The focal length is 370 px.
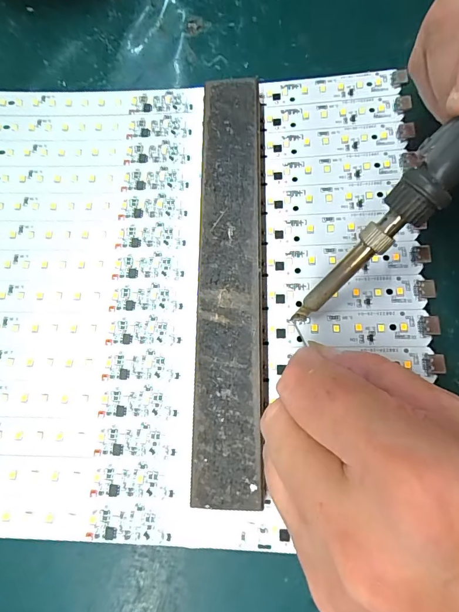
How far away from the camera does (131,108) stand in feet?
0.713

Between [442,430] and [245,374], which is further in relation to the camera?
[245,374]

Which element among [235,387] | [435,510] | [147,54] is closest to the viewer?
[435,510]

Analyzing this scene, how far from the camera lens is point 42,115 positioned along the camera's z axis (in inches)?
8.59

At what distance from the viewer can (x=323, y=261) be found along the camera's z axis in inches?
7.19

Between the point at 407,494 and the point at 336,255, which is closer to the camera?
the point at 407,494

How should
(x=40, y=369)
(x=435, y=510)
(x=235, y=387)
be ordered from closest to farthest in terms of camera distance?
(x=435, y=510), (x=235, y=387), (x=40, y=369)

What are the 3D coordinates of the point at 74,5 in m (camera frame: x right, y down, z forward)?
(-0.101, -0.196, 0.239)

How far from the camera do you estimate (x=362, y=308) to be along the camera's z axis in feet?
0.572

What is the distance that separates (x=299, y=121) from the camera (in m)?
0.205

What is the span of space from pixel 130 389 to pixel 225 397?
50 mm

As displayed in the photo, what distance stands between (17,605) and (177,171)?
0.219m

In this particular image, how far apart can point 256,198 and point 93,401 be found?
12.6cm

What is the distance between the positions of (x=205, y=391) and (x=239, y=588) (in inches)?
3.38

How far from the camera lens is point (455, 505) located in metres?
0.080

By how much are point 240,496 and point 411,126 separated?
0.645 ft

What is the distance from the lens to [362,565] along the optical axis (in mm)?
84

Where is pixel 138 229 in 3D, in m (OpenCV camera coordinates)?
(-0.049, -0.041, 0.197)

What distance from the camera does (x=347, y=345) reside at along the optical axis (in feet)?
0.560

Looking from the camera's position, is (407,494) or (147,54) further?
(147,54)

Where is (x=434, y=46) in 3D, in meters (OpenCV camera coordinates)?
(0.073, -0.093, 0.131)

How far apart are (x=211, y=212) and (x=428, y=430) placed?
0.130 m

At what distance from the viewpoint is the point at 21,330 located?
0.613ft
